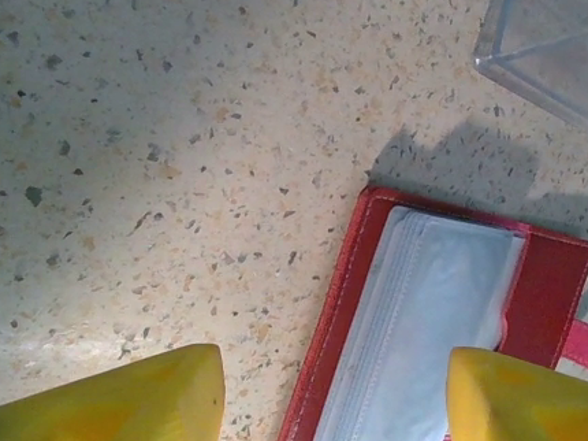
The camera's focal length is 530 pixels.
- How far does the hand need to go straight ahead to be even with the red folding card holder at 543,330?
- ~5.0 in.
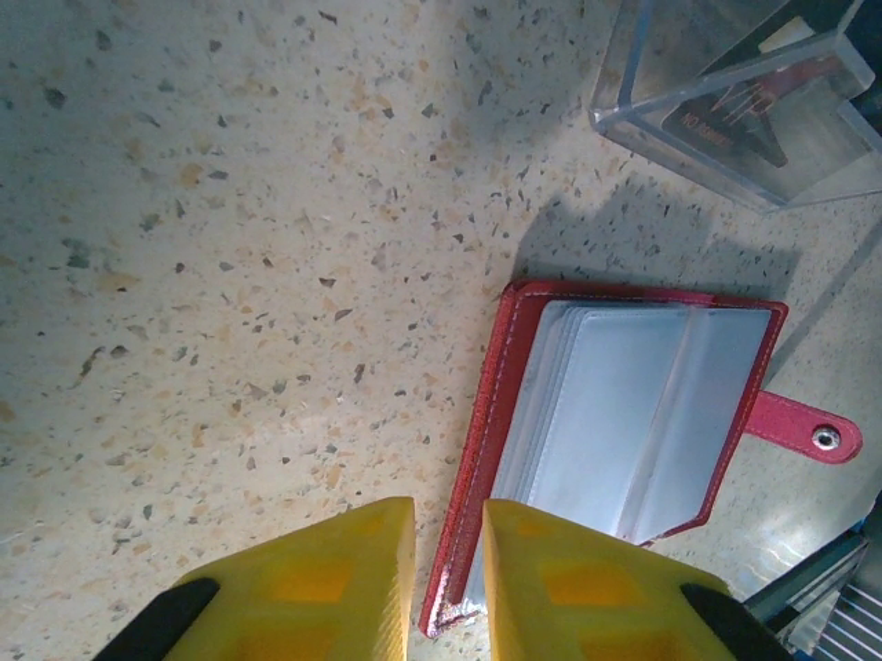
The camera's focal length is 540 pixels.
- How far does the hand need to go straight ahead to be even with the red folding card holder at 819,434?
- ~4.5 in.
